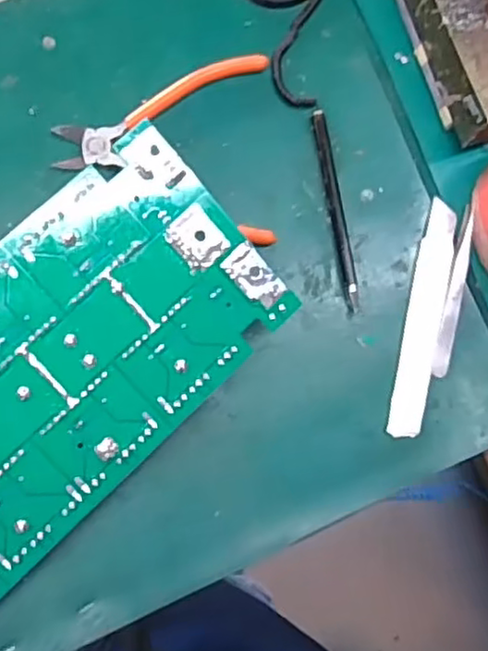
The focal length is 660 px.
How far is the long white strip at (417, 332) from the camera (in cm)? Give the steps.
Edge pixels: (444, 202), (401, 439)
Actual size ≈ 15.8 cm
Size in the image = sqrt((444 - 401)^2 + (439 - 202)^2) = 241 px
Depth = focal length * actual size / size in the image = 660 * 15.8 / 241 = 43.3 cm
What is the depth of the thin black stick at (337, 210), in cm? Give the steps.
Edge pixels: (317, 108), (354, 310)
Actual size ≈ 13.6 cm
Size in the image = sqrt((354 - 317)^2 + (310 - 108)^2) = 205 px
Depth = focal length * actual size / size in the image = 660 * 13.6 / 205 = 43.8 cm
